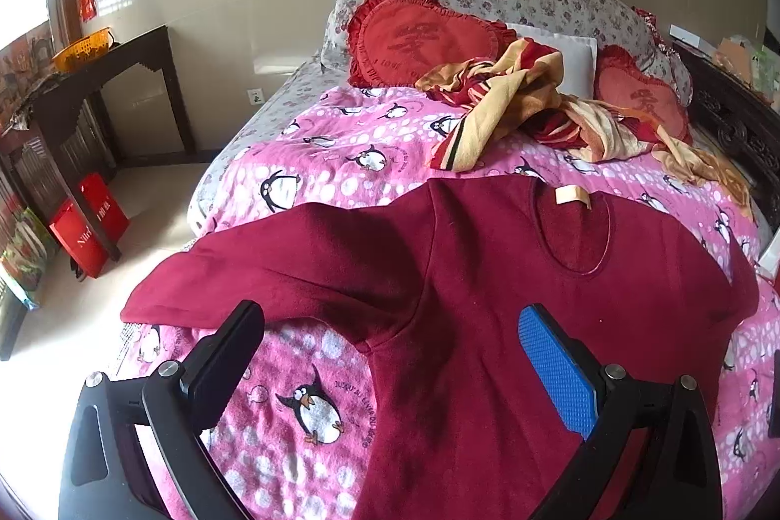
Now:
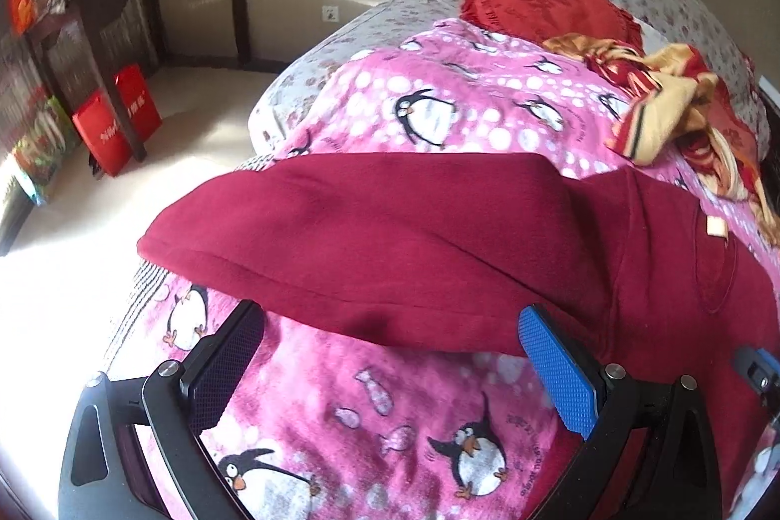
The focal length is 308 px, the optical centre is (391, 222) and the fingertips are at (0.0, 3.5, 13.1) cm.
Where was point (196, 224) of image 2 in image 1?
[152, 291]
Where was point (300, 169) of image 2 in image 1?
[203, 246]
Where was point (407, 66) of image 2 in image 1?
[267, 156]
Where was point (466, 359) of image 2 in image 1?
[296, 342]
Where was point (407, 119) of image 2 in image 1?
[269, 196]
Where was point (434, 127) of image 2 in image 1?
[286, 196]
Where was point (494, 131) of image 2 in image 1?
[324, 188]
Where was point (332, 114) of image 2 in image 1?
[226, 203]
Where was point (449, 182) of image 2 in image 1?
[265, 235]
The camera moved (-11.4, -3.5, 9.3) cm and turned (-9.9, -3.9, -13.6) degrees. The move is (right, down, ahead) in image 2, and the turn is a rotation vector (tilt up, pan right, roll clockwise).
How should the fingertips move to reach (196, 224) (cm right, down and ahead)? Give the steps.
In image 1: (152, 291)
Lens distortion: too large to triangulate
Estimated depth: about 20.1 cm
Right of the camera: about -14.9 cm
Down from the camera: about 0.1 cm
Offset = (right, down, depth) - fingertips = (-14.9, 0.1, 20.1) - (0.0, 3.5, 13.1) = (-14.9, -3.4, 7.0) cm
Between the fingers? no
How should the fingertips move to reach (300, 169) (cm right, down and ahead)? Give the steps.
In image 1: (203, 246)
Lens distortion: too large to triangulate
Estimated depth: about 19.7 cm
Right of the camera: about -6.1 cm
Down from the camera: about -3.5 cm
Offset = (right, down, depth) - fingertips = (-6.1, -3.5, 19.7) - (0.0, 3.5, 13.1) = (-6.1, -7.0, 6.6) cm
Between the fingers? no
